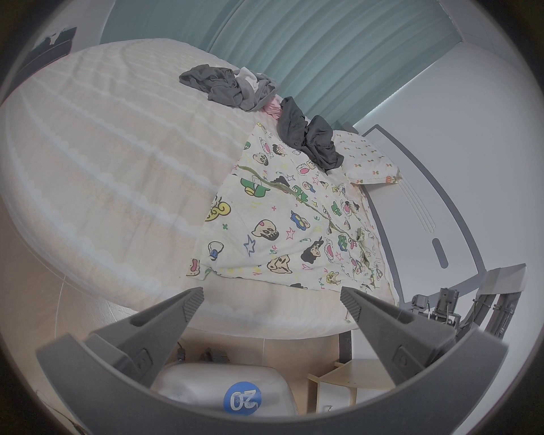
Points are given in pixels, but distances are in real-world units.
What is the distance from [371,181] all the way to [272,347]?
1048mm

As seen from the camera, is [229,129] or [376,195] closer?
[229,129]

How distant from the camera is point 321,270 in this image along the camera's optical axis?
0.274 m

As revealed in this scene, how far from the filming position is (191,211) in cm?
17.7

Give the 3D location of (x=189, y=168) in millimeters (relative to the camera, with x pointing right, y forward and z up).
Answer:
(-126, 201, 76)

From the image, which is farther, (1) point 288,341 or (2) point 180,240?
(1) point 288,341

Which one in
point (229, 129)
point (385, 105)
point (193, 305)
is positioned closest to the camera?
point (193, 305)

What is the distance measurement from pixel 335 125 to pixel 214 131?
66.34 inches

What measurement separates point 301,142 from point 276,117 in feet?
0.731

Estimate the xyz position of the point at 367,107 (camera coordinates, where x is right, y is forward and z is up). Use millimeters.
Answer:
(1042, 1178, 1199)

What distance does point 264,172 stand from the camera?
297 mm

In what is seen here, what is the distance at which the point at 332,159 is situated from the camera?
0.521 meters

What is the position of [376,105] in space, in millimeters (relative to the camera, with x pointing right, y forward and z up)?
(1145, 1136, 1222)

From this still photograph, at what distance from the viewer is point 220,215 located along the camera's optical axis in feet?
0.604

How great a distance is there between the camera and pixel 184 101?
0.864ft

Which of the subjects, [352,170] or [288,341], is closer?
[288,341]

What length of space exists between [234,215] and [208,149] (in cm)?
14.9

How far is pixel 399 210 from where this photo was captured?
27.51 inches

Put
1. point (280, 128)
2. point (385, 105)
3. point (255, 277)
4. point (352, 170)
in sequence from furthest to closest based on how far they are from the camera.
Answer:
point (385, 105)
point (352, 170)
point (280, 128)
point (255, 277)

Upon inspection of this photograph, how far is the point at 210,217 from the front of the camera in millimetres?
180

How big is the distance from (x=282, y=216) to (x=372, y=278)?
368 millimetres

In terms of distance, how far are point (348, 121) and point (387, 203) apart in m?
1.188

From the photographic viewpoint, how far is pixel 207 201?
0.648 ft
